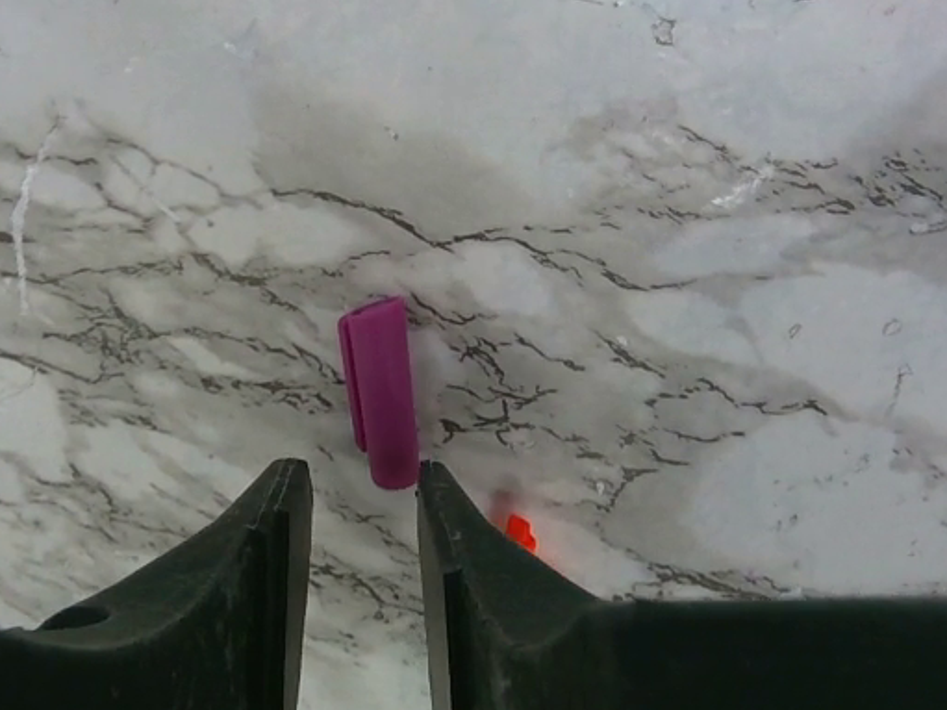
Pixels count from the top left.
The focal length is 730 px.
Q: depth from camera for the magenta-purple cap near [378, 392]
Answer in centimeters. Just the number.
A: 15.1
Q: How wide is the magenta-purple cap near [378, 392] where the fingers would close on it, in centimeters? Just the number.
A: 1.4
